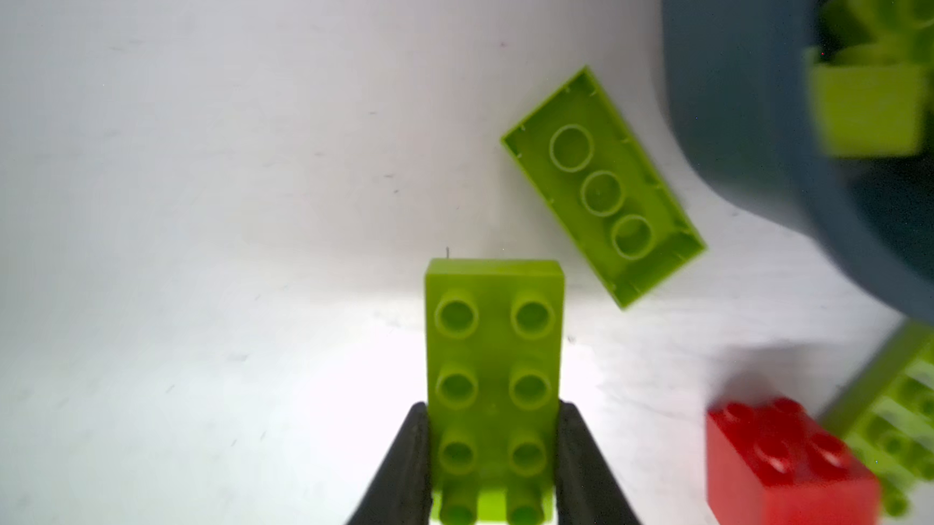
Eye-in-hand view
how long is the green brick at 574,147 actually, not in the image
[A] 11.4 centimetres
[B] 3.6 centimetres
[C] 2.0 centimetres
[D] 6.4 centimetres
D
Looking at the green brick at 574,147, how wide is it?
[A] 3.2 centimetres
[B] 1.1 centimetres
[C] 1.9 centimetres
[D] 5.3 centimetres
A
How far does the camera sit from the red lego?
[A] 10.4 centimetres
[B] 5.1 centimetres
A
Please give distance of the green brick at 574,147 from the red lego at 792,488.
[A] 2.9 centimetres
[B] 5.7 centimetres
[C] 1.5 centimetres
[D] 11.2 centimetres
D
